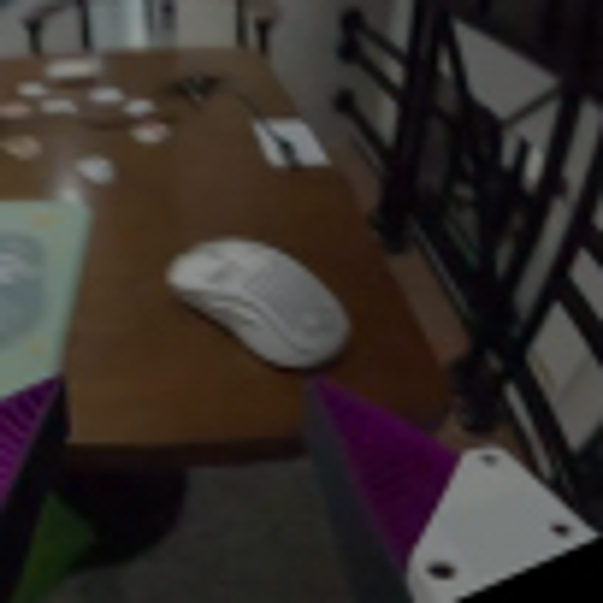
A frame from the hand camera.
Question: What's the distance to the white computer mouse at (257, 298) from the camera position?
A: 68.8 cm B: 26.7 cm C: 16.7 cm D: 42.9 cm
Answer: B

Question: Say the depth of the wooden table at (115, 357).
A: 24.3 cm B: 12.9 cm
Answer: A

Question: What's the distance to point (428, 487) from the camera position?
A: 11.0 cm B: 40.0 cm C: 76.3 cm D: 20.9 cm
Answer: A

